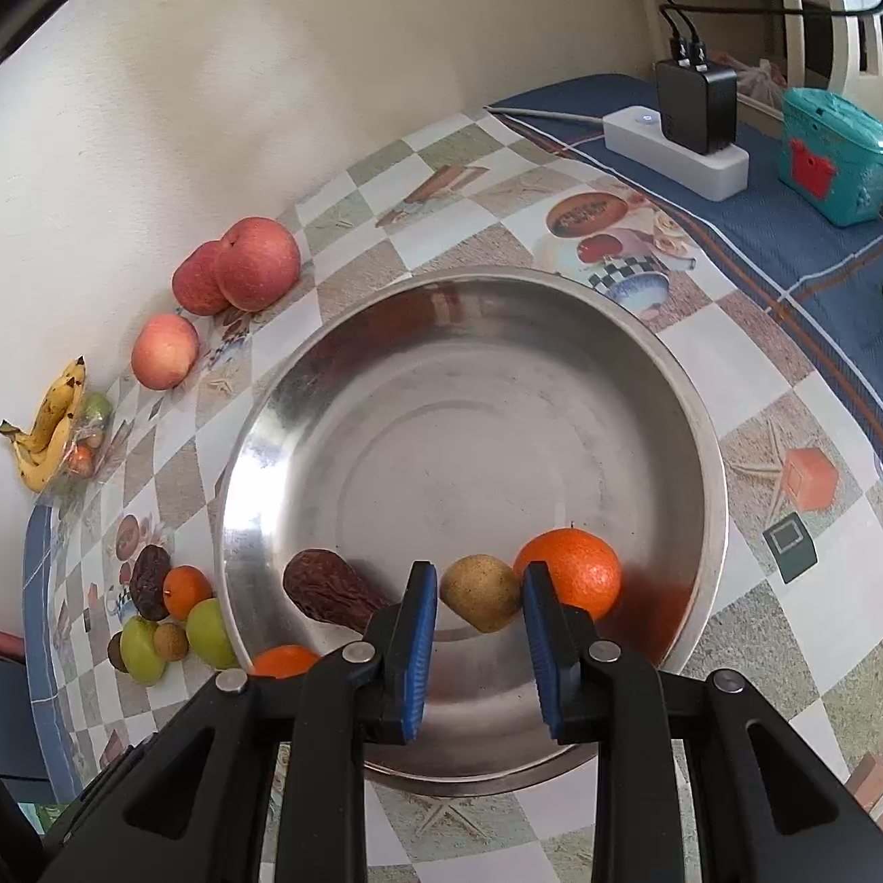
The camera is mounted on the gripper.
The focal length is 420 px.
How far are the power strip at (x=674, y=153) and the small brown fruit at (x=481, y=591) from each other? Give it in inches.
roughly 11.9 inches

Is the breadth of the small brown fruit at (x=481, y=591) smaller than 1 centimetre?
no

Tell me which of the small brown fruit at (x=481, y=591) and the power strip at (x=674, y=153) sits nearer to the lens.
the small brown fruit

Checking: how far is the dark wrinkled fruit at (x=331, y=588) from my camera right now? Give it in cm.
roughly 16.9 centimetres

